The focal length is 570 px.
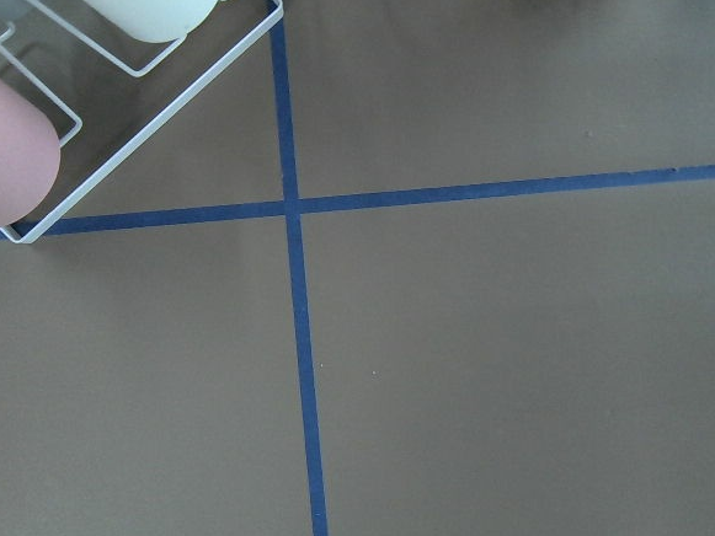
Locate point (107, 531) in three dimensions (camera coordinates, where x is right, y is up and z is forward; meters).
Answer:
(-0.166, -0.176, 0.382)

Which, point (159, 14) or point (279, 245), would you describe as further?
point (279, 245)

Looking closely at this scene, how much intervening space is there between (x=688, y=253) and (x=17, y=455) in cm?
47.7

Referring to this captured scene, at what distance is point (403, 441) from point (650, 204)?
9.42 inches

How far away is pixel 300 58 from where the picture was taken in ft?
1.27

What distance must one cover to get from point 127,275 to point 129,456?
0.12 m

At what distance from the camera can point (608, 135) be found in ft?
1.30

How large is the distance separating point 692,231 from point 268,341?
1.002ft

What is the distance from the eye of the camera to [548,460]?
0.40 m

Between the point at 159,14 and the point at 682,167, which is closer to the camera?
the point at 159,14

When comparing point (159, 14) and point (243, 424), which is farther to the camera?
point (243, 424)

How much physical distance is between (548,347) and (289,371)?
7.05 inches

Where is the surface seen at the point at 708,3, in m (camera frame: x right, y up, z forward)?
(0.248, 0.188, 0.400)

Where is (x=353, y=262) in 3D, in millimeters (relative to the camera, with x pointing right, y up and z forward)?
(-2, 4, 389)

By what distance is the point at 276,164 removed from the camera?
38.6cm

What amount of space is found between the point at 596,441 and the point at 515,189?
0.18m

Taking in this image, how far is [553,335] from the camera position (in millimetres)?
397

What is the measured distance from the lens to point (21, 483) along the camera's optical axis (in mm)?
379

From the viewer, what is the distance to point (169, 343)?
38.3cm

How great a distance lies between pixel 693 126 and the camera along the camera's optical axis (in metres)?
0.40

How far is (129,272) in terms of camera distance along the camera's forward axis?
0.38 meters
